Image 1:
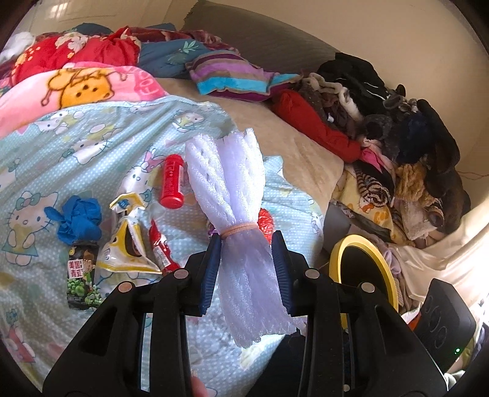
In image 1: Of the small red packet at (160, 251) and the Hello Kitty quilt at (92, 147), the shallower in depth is the small red packet.
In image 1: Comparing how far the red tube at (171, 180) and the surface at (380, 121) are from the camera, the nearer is the red tube at (171, 180).
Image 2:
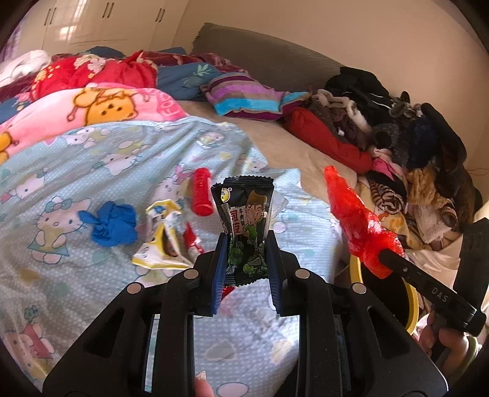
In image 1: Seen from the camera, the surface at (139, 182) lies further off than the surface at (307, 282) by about 7.3 in.
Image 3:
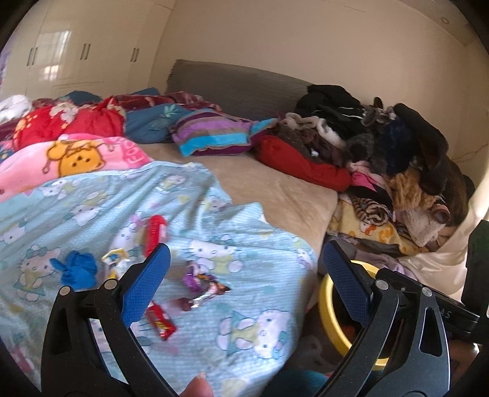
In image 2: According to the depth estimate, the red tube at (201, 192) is 11.9 in from the camera.
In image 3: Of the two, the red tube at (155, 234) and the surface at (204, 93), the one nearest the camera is the red tube at (155, 234).
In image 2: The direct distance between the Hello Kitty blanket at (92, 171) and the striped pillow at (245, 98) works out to 25.0 in.
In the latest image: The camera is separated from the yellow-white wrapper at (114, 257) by 8.9 in.
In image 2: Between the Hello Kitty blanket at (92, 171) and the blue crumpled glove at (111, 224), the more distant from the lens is the Hello Kitty blanket.
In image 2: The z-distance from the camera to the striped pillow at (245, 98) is 27.6 in.
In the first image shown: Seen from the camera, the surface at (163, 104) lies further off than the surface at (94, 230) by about 10.2 in.
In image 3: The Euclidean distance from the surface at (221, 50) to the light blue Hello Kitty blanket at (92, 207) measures 86.6 in.
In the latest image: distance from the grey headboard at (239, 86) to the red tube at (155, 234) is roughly 64.8 in
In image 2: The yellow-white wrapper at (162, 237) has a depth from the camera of 8.4 in.
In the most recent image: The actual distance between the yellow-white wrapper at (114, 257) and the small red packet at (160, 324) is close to 4.9 in.
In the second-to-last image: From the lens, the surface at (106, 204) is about 8.3 in away.
